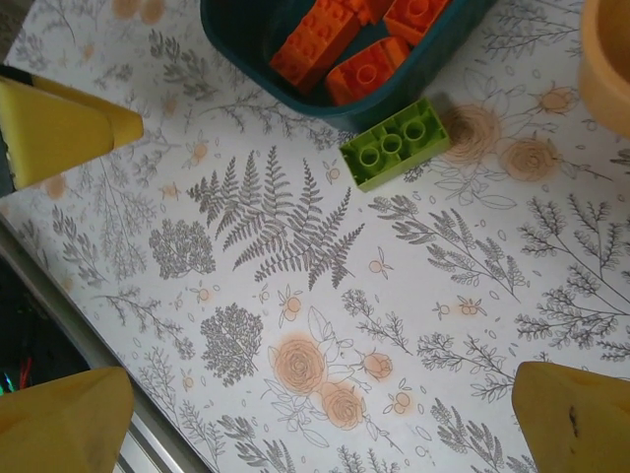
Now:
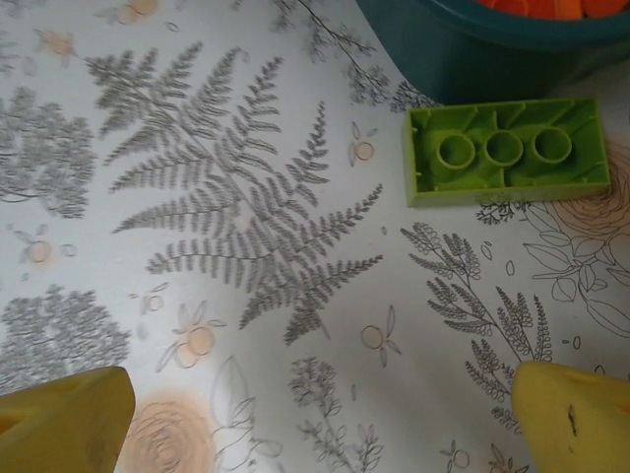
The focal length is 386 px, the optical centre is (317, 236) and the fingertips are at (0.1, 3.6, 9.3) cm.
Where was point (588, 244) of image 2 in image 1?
[469, 168]
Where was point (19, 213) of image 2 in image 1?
[187, 280]
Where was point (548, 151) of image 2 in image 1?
[414, 134]
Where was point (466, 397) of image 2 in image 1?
[434, 277]
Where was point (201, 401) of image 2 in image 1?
[305, 333]
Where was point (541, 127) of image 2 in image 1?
[406, 124]
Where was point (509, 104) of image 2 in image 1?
[383, 122]
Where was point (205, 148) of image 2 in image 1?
[257, 209]
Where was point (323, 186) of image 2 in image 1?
[321, 201]
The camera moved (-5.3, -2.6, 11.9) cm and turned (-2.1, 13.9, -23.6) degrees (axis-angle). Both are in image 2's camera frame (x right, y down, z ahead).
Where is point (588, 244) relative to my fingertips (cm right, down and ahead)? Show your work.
In image 1: (469, 168)
Lens distortion: small
Without the rotation = (469, 168) rotated by (2.1, -13.9, 23.6) degrees = (387, 203)
Parallax in x = 387 - 588 = -201 px
Pixels from centre = 387 - 317 = 70 px
Depth = (focal length · move right - pixels from centre · move ahead) / parallax = (386 · (-5.3) - 70 · 11.9) / (-201) = (-2045.8 - 833) / (-201) = -2878.8 / (-201) = 14.3 cm
Right of the camera ≈ 10.2 cm
Down from the camera ≈ 0.3 cm
From the fingertips = (right, down, depth) - fingertips = (10.2, 0.3, 14.3) - (0.1, 3.6, 9.3) = (10.1, -3.3, 5.0) cm
Is that point where the fingertips would close? no
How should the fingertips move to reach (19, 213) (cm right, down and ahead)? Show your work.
In image 1: (187, 280)
Lens distortion: too large to triangulate
Estimated depth ≈ 16.6 cm
Right of the camera ≈ -13.1 cm
Down from the camera ≈ -1.0 cm
From the fingertips = (right, down, depth) - fingertips = (-13.1, -1.0, 16.6) - (0.1, 3.6, 9.3) = (-13.2, -4.6, 7.3) cm
Is that point where the fingertips would close? no
